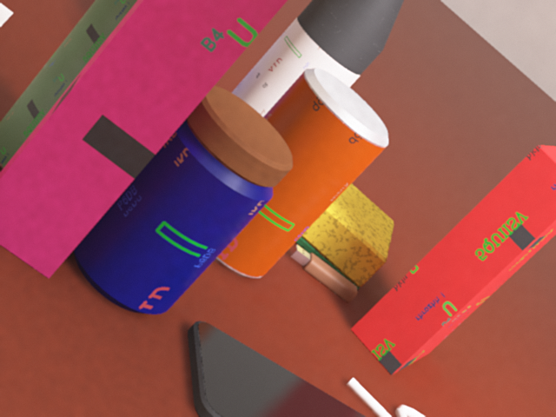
**In terms of depth, which comes first from the camera: the jar @ [185, 205] or the sponge @ [350, 236]? Reply in plain English.**
Checking the jar @ [185, 205] against the sponge @ [350, 236], the one with less depth is the jar.

**In terms of depth, which comes first from the camera: the can @ [320, 170] or the plug @ [325, 274]? Reply in plain English.**
Checking the can @ [320, 170] against the plug @ [325, 274], the one with less depth is the can.

**In terms of depth, which comes first from the camera: the surface at [154, 95] or the surface at [538, 15]? Reply in plain English.**
Checking the surface at [154, 95] against the surface at [538, 15], the one with less depth is the surface at [154, 95].

**In terms of depth, which comes first from the camera: the surface at [62, 49] or the surface at [489, 267]? Reply in plain English.**
Checking the surface at [62, 49] against the surface at [489, 267], the one with less depth is the surface at [62, 49].

**In terms of depth, which comes first from the camera: the surface at [165, 292] or the surface at [323, 346]? Reply in plain English.**
Checking the surface at [165, 292] against the surface at [323, 346], the one with less depth is the surface at [165, 292].

